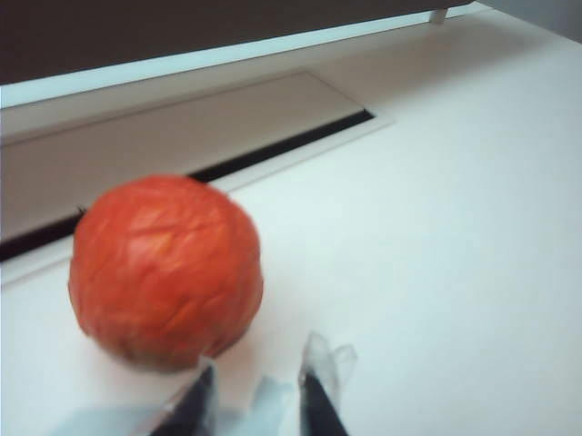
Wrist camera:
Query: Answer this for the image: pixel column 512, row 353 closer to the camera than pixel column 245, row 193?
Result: yes
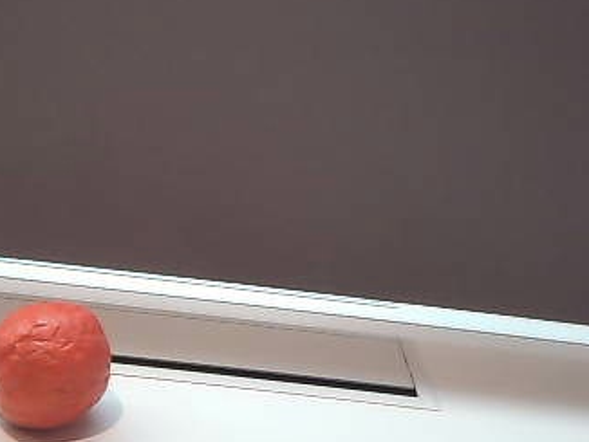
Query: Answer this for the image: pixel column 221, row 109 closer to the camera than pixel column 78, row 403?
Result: no
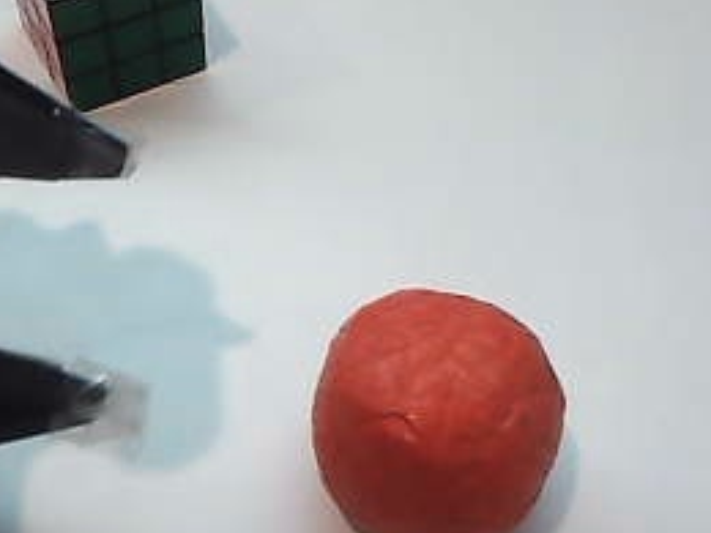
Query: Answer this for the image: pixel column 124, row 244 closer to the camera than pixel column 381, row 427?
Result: no
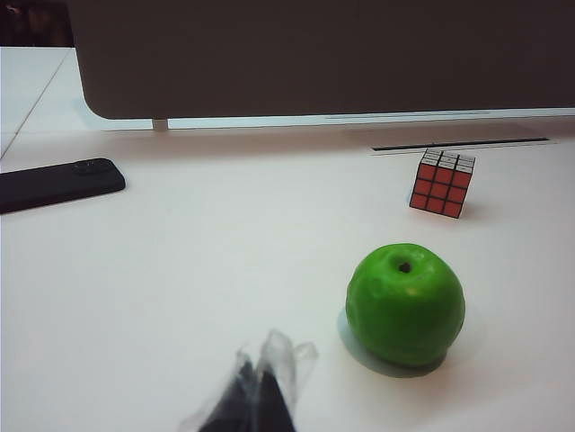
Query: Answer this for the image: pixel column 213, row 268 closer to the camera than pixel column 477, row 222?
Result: yes
